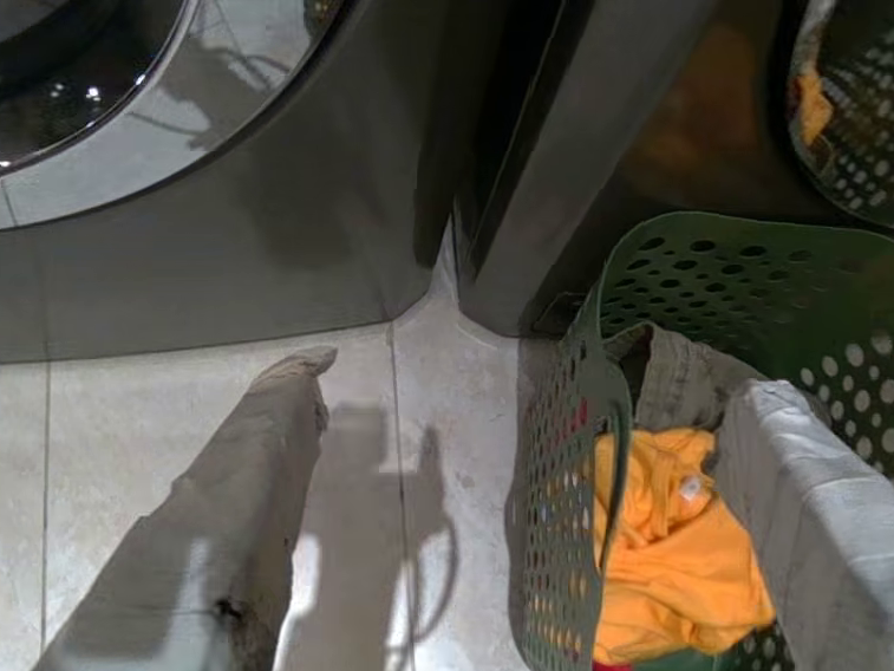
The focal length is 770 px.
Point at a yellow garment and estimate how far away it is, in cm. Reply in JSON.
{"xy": [683, 592], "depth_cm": 58.9}
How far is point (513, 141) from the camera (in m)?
0.511
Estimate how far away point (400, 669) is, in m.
0.725
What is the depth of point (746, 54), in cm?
37.2
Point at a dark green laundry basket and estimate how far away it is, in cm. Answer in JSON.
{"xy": [814, 299], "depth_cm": 61.8}
